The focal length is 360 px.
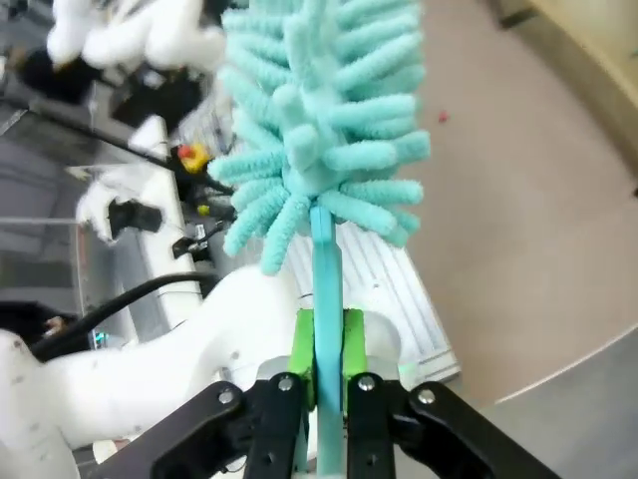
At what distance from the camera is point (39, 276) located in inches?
89.59

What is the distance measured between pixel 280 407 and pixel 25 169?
3903 millimetres

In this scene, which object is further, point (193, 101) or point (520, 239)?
point (193, 101)

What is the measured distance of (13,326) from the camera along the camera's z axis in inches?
43.44

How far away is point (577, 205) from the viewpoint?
0.458 m

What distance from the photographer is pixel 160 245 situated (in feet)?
3.100

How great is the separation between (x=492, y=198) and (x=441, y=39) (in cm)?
34.7

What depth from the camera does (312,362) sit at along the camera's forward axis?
0.117 meters

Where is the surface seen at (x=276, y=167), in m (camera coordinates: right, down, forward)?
(-0.014, -0.026, 0.114)

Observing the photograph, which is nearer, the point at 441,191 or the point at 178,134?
the point at 441,191

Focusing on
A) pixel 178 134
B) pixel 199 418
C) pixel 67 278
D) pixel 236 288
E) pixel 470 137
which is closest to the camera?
pixel 199 418

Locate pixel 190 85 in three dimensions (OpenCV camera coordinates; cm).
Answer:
(-87.1, -109.4, 217.9)

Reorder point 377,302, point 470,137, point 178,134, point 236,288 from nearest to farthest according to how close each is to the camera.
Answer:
point 236,288
point 470,137
point 377,302
point 178,134

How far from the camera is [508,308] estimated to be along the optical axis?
0.492 meters

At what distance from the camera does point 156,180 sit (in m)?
1.007

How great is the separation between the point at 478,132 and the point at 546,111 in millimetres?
133

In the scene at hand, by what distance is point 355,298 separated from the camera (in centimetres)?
76.6

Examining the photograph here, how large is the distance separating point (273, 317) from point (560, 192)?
0.468 m

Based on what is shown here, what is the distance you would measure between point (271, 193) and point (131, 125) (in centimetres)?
249.1

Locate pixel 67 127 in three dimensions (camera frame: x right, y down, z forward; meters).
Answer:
(-0.397, -0.188, 0.449)

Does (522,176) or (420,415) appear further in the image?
(522,176)

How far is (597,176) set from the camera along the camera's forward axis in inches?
17.53

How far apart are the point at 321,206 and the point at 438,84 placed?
2.005 ft
